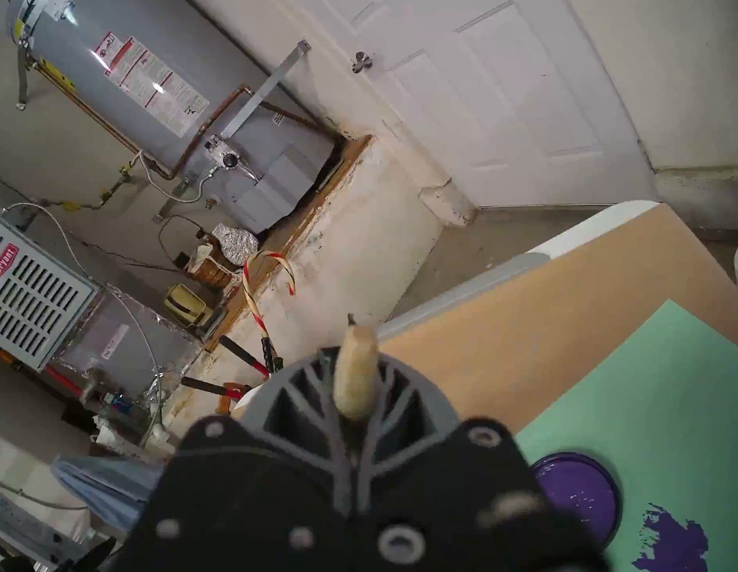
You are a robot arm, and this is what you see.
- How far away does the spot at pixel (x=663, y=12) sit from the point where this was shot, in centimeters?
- About 60.0 cm
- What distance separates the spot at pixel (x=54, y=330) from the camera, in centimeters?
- About 113.3 cm
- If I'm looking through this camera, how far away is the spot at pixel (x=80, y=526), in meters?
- About 1.199 m
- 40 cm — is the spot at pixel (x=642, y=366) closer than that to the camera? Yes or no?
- Yes
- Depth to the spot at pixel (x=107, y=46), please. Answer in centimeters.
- About 118.0 cm
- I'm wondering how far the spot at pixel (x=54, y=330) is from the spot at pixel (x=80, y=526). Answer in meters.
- About 0.745 m
